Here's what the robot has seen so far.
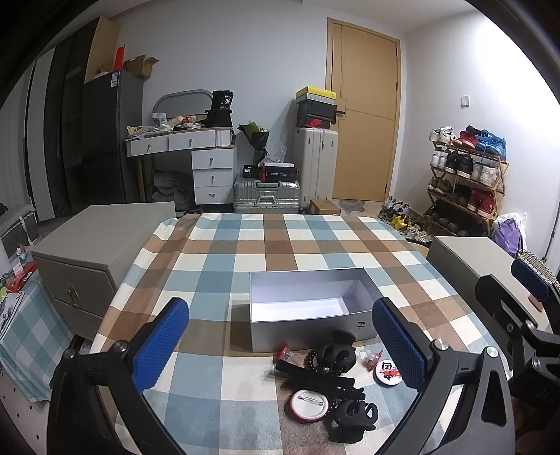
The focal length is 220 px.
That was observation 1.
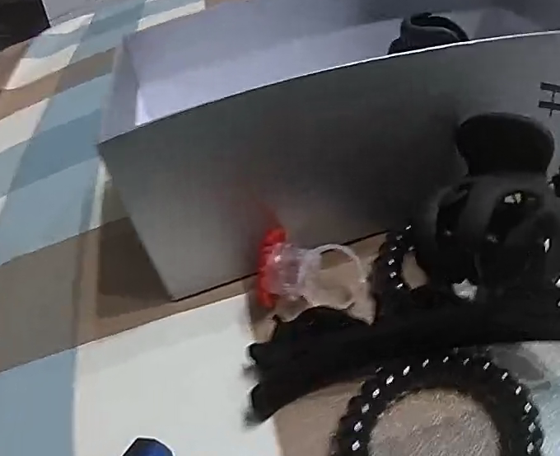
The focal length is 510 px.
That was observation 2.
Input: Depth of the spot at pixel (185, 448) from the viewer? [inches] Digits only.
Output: 5.1
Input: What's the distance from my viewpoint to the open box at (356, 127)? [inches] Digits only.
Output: 5.6
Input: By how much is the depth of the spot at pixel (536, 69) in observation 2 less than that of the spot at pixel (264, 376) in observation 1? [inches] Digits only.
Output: 3.2
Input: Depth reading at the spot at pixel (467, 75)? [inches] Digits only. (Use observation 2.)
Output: 5.4
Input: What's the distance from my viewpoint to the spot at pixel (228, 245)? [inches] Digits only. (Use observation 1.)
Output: 19.4
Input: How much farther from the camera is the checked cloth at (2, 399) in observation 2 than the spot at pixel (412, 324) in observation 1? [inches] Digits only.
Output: 3.1
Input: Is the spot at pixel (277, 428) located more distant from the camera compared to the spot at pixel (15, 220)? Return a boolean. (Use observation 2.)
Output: false
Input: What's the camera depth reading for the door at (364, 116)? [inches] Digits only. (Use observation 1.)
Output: 74.4
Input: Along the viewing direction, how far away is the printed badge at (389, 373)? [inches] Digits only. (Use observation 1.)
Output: 8.3
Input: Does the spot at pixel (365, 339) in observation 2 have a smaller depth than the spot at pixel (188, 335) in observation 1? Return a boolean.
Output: true
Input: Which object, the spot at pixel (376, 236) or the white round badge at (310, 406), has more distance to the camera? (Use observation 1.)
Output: spot at pixel (376, 236)
